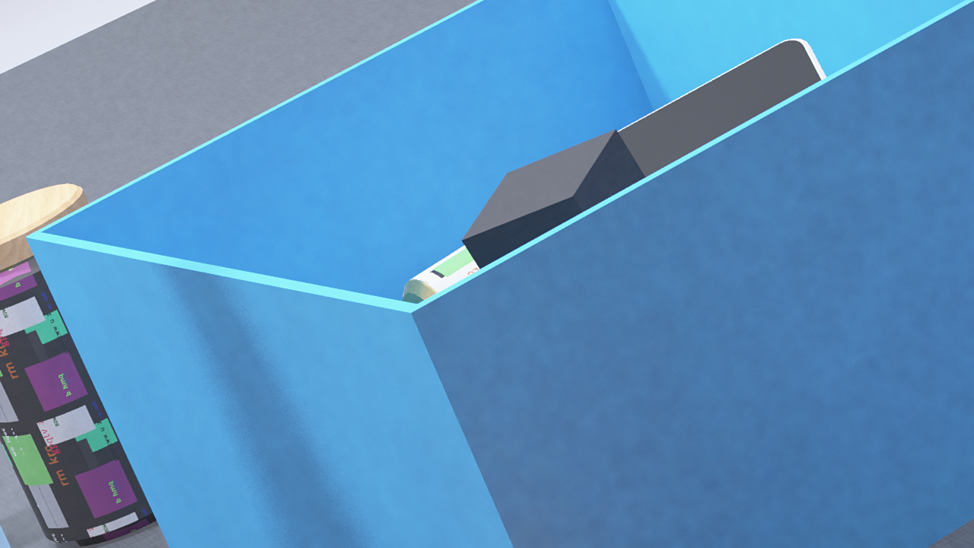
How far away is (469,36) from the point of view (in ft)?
5.600

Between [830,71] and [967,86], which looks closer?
[967,86]

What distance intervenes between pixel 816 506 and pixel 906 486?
37mm

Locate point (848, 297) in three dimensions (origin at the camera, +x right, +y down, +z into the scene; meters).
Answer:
(0.128, 0.008, 1.342)

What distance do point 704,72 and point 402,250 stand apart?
0.512ft

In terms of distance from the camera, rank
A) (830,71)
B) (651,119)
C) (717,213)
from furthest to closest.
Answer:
(830,71) > (651,119) > (717,213)

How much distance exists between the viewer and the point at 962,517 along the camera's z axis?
137.0cm

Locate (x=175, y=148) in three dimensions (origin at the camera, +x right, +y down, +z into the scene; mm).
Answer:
(-209, -84, 2553)

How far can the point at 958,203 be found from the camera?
4.460ft

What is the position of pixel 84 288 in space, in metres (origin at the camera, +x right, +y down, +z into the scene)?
(-0.169, 0.006, 1.589)

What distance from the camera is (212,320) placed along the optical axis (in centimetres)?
145.9

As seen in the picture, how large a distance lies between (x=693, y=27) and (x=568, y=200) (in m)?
0.336

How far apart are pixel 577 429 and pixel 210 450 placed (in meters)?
0.284

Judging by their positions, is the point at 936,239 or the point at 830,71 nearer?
the point at 936,239

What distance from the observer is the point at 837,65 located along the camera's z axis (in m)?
1.578

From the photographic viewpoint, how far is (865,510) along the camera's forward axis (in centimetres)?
135.2

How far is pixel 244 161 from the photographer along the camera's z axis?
1.664 metres

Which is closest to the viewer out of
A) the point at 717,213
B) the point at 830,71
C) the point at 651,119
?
the point at 717,213

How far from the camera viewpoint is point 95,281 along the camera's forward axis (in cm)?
157.0

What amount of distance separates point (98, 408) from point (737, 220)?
0.513m

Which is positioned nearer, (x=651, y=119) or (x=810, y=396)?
(x=810, y=396)

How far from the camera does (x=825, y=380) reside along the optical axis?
52.79 inches

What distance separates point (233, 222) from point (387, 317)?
38.4 cm
